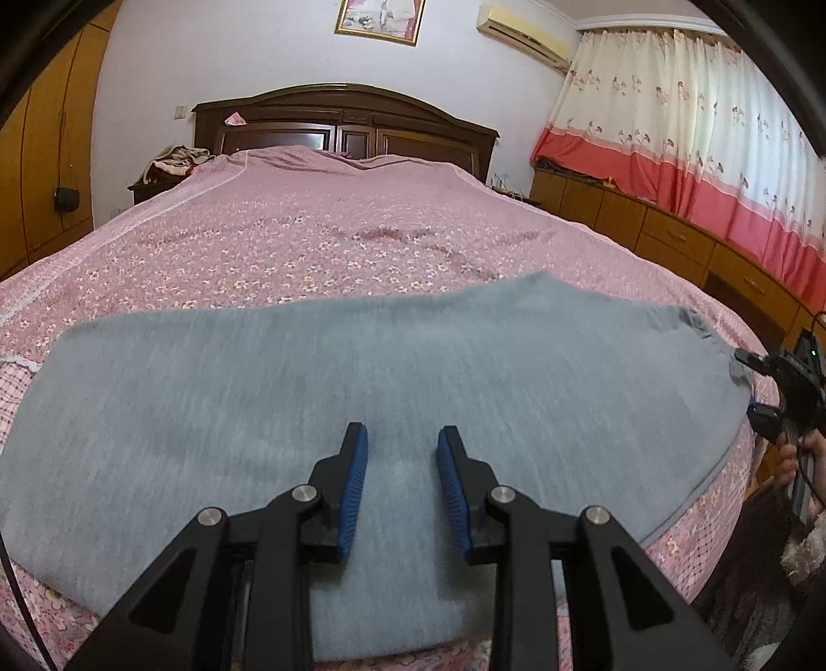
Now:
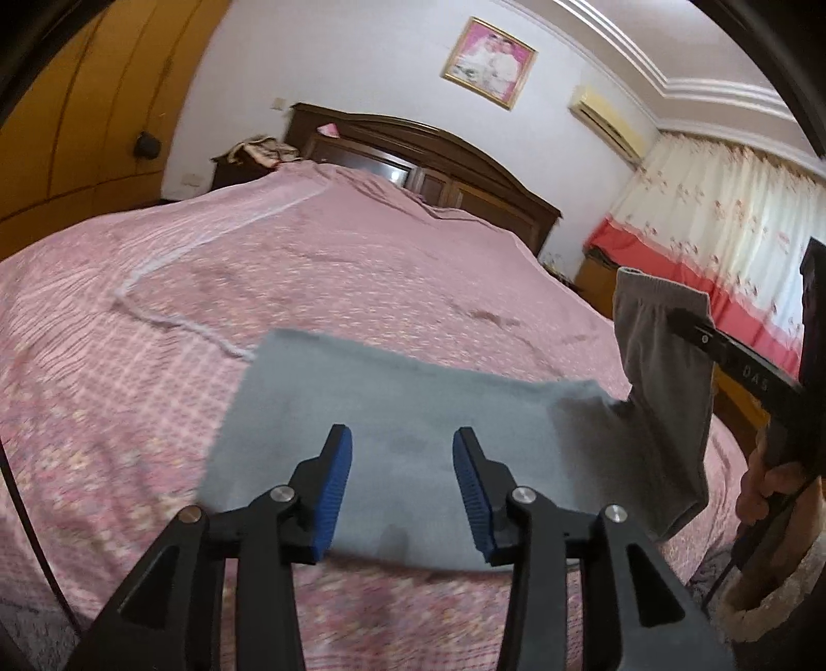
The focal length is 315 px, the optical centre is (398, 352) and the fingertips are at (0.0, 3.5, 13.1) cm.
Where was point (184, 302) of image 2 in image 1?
[24, 337]
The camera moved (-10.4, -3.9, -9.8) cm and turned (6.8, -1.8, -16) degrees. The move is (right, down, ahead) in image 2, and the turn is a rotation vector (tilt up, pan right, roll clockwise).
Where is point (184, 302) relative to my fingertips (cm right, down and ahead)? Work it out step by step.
In image 1: (24, 337)
Lens distortion: too large to triangulate
Depth by eye ~ 21.3 cm
Right of the camera ~ -17.6 cm
Down from the camera ~ -4.1 cm
From the fingertips = (right, down, depth) - fingertips = (-17.6, -4.1, 21.3) - (0.0, 3.5, 13.1) = (-17.6, -7.6, 8.2) cm
If I closed now, would that point be between the fingertips? no
